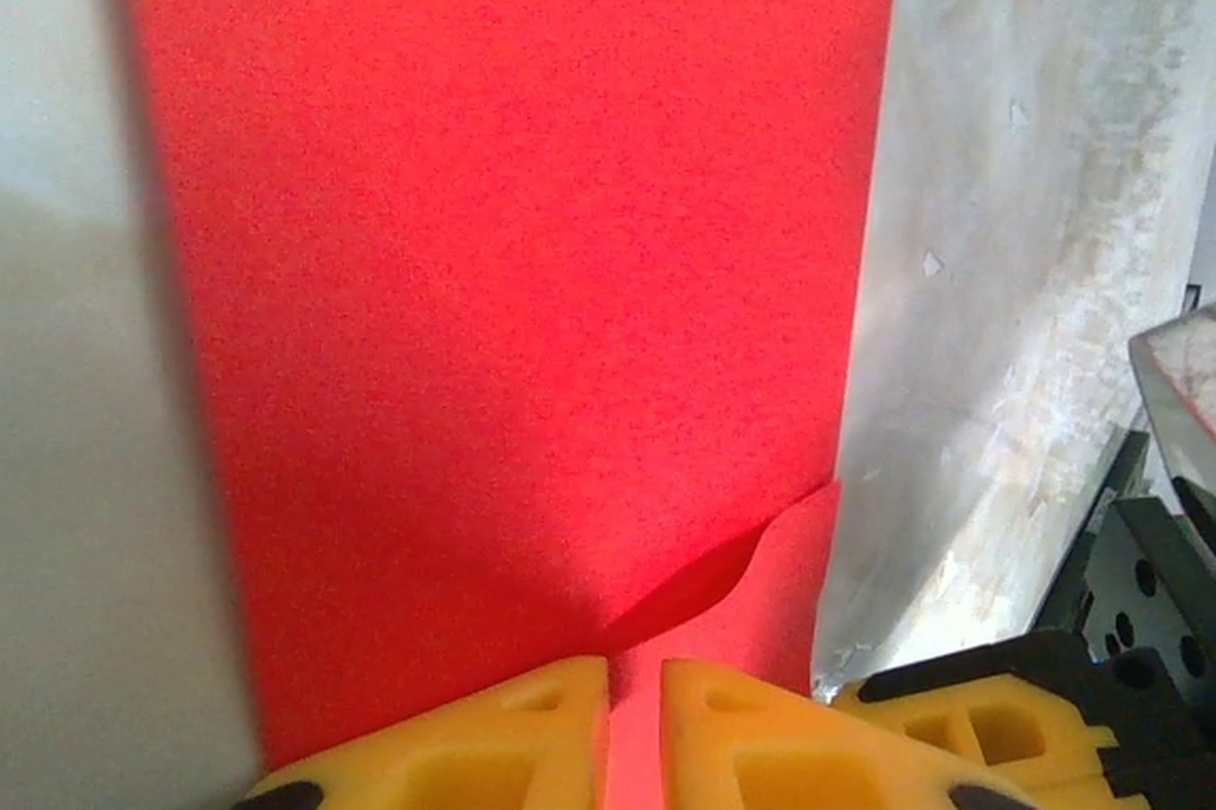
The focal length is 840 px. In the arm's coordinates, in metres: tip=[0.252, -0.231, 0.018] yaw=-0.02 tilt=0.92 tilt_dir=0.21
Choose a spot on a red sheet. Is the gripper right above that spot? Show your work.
Red sheet: at (517, 147)
Spot straight below the gripper: (579, 674)
Gap right in the picture ~ -0.010 m
Gap up in the picture ~ 0.060 m
Picture right, in the arm's axes = (cos(yaw), sin(yaw)) = (cos(-0.02), sin(-0.02)) = (1.000, -0.020)
Picture up, in the arm's axes = (-sin(yaw), cos(yaw)) = (0.020, 1.000)
Move = gap right * picture right + gap up * picture up = -0.010 * (1.000, -0.020) + 0.060 * (0.020, 1.000) = (-0.009, 0.060) m
Goal = tip + move = (0.252, -0.231) + (-0.009, 0.060) = (0.243, -0.171) m
Length of the move = sqrt((-0.009)**2 + 0.060**2) = 0.061 m
Lined up (within 0.02 m)? 0.061 >= 0.02, so no
